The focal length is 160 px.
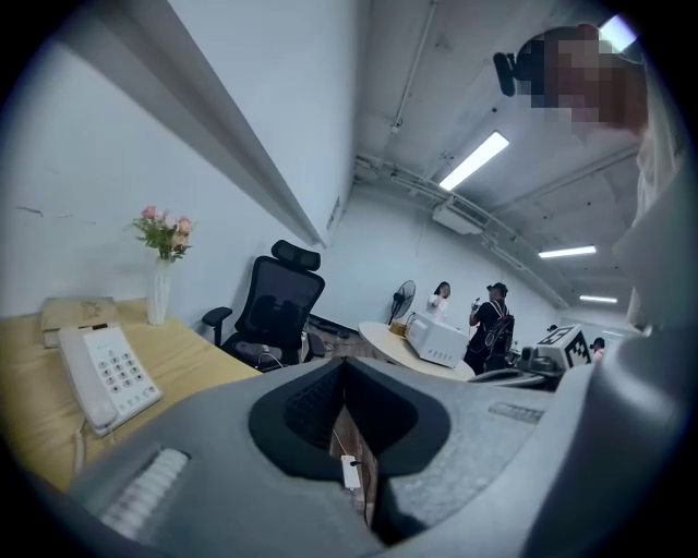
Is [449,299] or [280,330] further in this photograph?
[449,299]

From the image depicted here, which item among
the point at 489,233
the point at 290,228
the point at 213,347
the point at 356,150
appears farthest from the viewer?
the point at 489,233

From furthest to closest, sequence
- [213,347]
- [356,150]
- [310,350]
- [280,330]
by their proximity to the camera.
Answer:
1. [356,150]
2. [280,330]
3. [310,350]
4. [213,347]

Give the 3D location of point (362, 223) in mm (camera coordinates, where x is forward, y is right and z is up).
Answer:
(3336, 303, 1094)

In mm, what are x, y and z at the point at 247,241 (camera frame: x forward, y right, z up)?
(982, -671, 231)

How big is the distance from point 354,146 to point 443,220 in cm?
227.0

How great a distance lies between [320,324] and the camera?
3.121m

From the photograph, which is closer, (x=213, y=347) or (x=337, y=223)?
(x=213, y=347)

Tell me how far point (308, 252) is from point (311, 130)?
2.810ft

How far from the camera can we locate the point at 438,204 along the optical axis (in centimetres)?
301.2

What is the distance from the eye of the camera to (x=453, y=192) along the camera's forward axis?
94.35 inches

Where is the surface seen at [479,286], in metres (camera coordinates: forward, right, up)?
(3.285, 3.099, -0.236)

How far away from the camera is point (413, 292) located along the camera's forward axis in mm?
3117

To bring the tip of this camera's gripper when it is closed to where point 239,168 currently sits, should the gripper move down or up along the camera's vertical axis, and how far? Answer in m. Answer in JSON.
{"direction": "up", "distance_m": 0.601}

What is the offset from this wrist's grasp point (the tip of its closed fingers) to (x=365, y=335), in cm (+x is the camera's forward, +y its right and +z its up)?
(101.6, 11.8, -36.7)

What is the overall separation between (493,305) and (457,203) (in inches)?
82.74

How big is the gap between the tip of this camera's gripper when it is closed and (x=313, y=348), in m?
0.807

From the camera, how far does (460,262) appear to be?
3.307 m

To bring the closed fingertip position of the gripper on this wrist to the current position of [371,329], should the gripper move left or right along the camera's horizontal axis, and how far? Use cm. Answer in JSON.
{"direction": "right", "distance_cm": 18.3}

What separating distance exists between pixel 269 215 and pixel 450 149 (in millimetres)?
2437

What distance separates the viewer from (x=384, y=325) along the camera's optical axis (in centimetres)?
160.4

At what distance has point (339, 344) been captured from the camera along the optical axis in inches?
101.22

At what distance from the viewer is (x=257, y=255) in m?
1.180

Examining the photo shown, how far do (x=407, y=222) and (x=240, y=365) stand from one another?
11.842 ft

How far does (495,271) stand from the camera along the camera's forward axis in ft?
10.760

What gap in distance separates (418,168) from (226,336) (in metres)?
3.466
